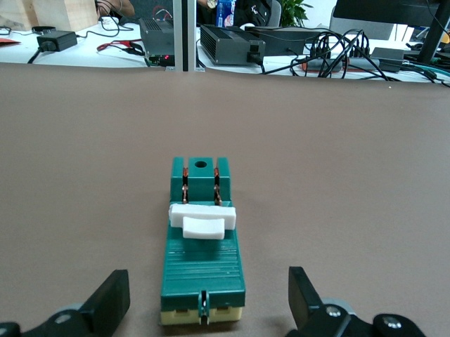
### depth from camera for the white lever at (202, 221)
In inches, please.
5.9 inches

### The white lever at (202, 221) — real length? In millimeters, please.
37 millimeters

